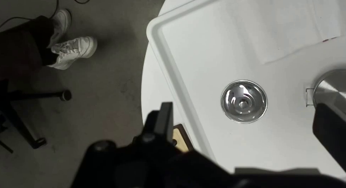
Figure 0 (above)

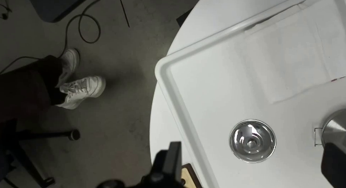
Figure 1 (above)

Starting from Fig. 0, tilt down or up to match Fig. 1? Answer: up
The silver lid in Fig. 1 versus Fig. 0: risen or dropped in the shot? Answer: dropped
